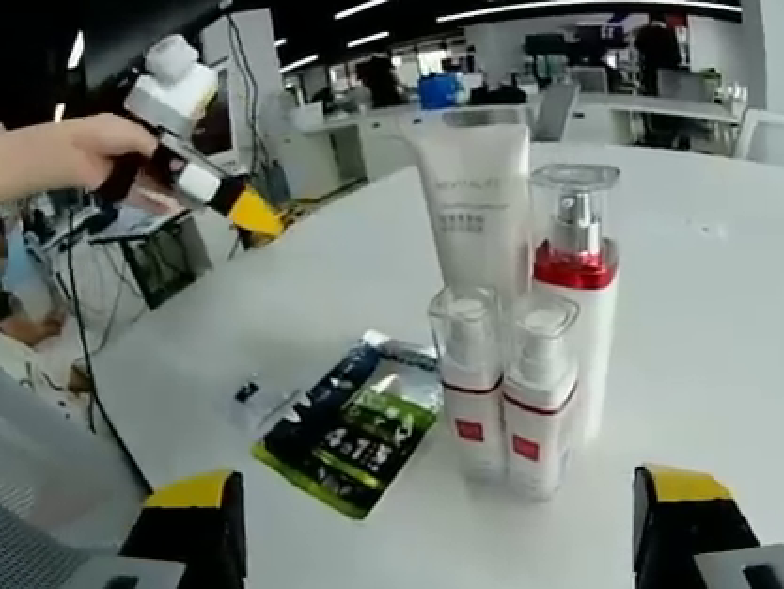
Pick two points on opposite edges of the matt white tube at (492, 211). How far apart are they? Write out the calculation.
True span ≈ 5.2 cm
Edge pixels: (427, 211), (529, 211)
Apparent span = 529 - 427 = 102 px
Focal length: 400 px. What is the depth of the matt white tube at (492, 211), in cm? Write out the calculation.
Distance from the camera = focal length · true span / apparent span = 400 · 5.2 / 102 = 20.4 cm
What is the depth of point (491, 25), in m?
4.59
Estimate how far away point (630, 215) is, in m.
0.54
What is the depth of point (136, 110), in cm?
22.7
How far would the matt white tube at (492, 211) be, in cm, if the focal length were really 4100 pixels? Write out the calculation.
Distance from the camera = focal length · true span / apparent span = 4100 · 5.2 / 102 = 209.0 cm
